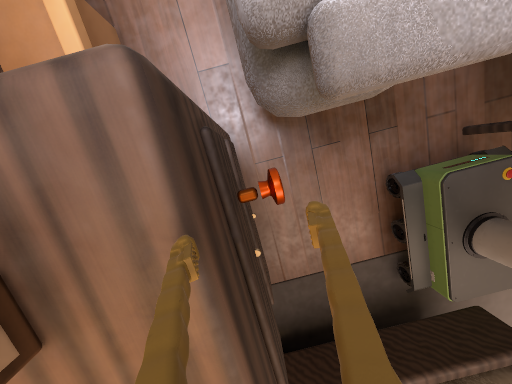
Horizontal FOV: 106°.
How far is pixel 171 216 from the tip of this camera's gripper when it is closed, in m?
0.07

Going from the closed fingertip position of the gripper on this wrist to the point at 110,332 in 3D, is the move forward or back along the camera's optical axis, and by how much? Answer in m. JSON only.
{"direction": "forward", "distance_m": 0.022}

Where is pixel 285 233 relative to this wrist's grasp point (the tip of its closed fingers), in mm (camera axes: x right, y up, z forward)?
(157, -182, 837)

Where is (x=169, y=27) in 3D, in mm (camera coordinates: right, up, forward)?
(-358, 680, 802)

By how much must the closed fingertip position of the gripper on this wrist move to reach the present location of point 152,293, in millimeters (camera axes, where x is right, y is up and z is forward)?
(-95, -63, 15)

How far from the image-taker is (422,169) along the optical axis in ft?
2.80

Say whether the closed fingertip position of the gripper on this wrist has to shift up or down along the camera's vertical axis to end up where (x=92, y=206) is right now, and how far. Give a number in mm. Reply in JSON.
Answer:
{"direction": "up", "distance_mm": 22}

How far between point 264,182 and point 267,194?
0.068ft

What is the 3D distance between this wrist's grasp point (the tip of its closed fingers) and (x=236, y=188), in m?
0.26

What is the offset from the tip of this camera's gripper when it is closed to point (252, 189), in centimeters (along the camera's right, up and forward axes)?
(-0.2, 3.8, 14.2)

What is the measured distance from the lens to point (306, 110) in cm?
69.5

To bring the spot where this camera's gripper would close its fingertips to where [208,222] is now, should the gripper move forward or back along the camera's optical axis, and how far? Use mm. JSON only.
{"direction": "forward", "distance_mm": 43}

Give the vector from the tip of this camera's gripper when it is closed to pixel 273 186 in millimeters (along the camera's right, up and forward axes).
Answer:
(31, 43, 132)

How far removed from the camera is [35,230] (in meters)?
0.17

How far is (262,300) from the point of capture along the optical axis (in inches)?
14.31

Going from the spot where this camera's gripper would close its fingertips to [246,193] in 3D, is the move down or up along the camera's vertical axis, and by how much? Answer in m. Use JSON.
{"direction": "up", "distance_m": 0.032}

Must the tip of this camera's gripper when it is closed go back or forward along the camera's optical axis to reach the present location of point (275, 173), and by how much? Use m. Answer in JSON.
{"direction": "forward", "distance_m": 0.137}

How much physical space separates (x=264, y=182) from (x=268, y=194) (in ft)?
0.07

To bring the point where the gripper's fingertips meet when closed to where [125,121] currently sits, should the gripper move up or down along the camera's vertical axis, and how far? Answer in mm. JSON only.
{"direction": "up", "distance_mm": 90}

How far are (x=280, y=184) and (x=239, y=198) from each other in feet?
0.23
